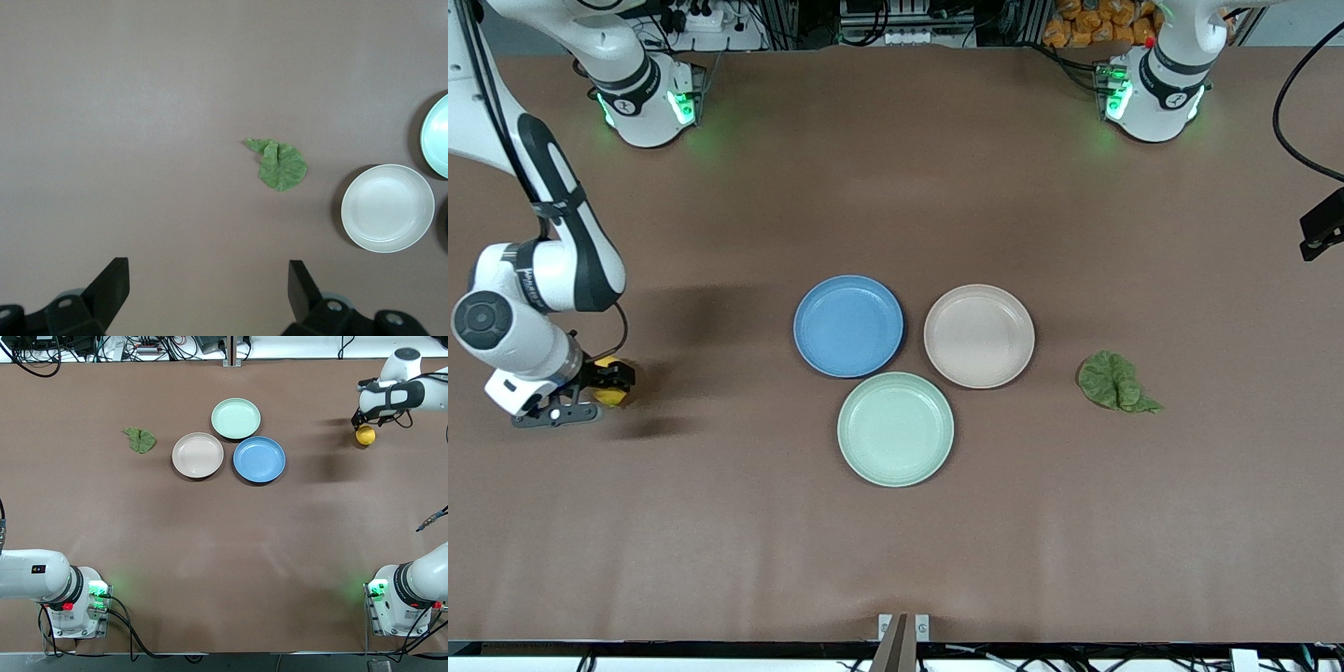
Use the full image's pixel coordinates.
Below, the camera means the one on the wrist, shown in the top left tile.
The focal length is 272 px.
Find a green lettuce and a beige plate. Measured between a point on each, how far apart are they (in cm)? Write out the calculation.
Green lettuce: at (280, 162), depth ≈ 59.8 cm
Beige plate: at (388, 208), depth ≈ 60.1 cm
Difference in the image plane ≈ 26.2 cm
Depth difference = 60.1 - 59.8 = 0.3 cm
Total distance = √(difference in the image plane² + depth difference²) = √(26.2² + 0.3²) = 26.2 cm
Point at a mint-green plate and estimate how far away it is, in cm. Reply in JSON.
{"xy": [437, 136], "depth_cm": 57.5}
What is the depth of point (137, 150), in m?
0.616
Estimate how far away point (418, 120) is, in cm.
58.1
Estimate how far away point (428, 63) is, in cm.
56.5
